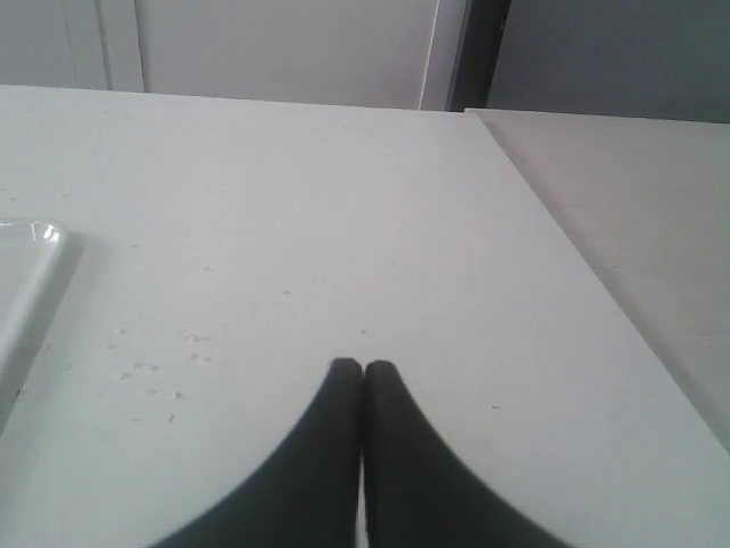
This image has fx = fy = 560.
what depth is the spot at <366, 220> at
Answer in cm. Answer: The spot at <366, 220> sits 48.2cm from the camera.
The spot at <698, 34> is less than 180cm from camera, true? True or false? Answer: True.
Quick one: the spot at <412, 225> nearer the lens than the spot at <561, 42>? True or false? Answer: True.
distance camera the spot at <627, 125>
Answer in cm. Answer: In this image, the depth of the spot at <627, 125> is roughly 73.0cm.
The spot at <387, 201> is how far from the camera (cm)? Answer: As far as I can tell, the spot at <387, 201> is 51.2cm from the camera.
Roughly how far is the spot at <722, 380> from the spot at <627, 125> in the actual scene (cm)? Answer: From the spot at <722, 380> to the spot at <627, 125> it is 46.3cm.
